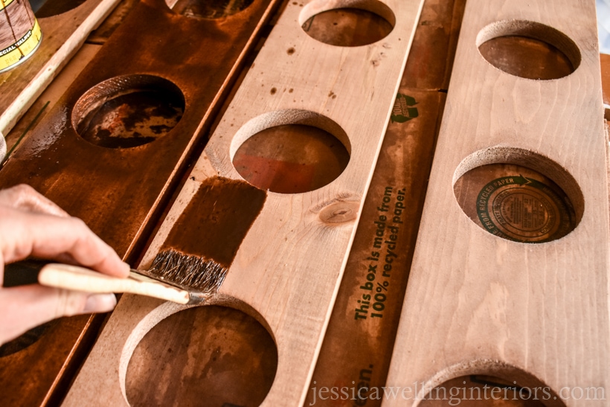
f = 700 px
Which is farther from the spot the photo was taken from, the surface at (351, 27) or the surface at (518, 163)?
the surface at (351, 27)
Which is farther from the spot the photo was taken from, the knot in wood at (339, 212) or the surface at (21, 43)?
the surface at (21, 43)
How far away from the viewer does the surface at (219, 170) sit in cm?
55.0 centimetres
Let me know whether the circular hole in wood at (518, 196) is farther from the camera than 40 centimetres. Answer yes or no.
yes
